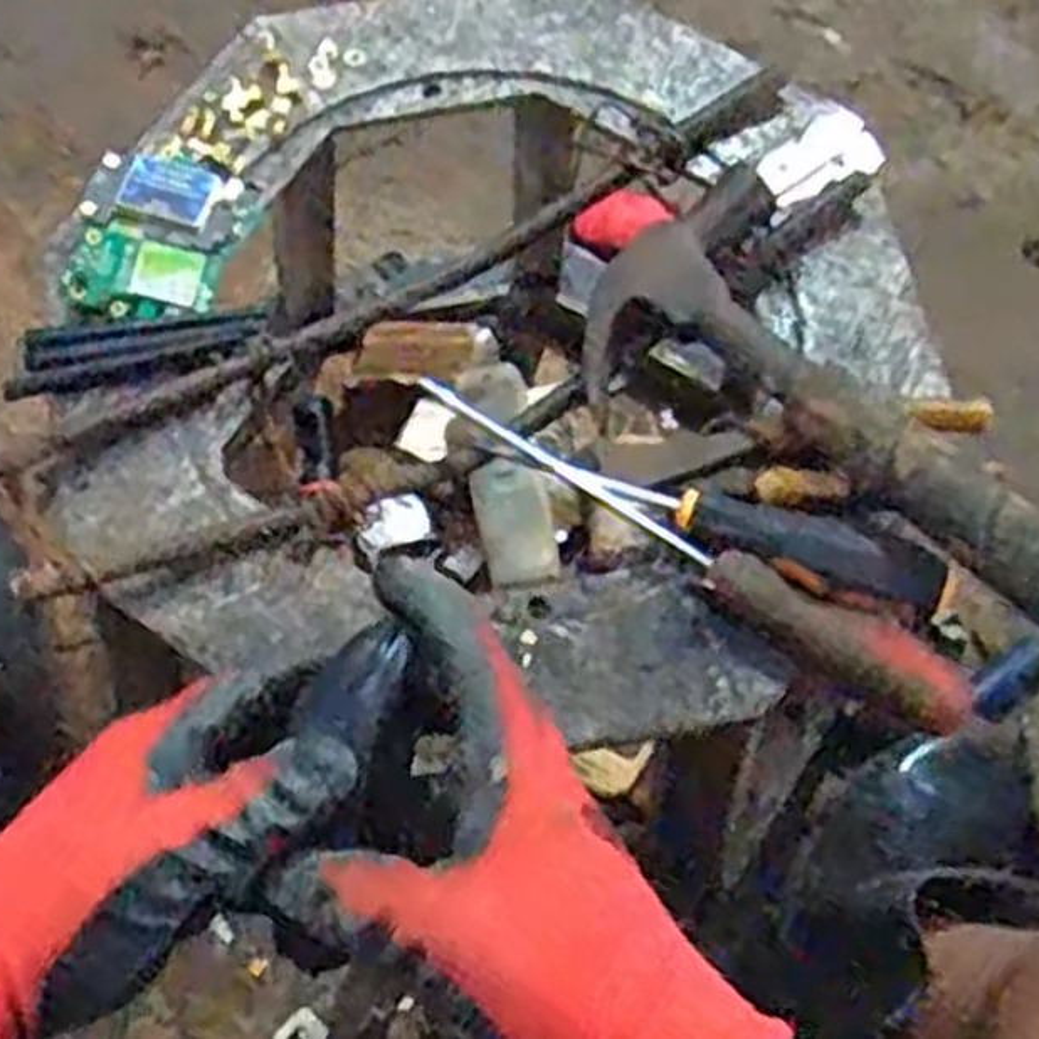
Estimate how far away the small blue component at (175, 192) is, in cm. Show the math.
Edge pixels: (122, 178), (214, 202)
Actual size ≈ 4.5 cm
Size in the image = √((214 − 122)² + (202 − 178)²) = 95 px
Focal length ≈ 1290 px
Depth = focal length × actual size ÷ size in the image = 1290 × 4.5 ÷ 95 = 61.1 cm
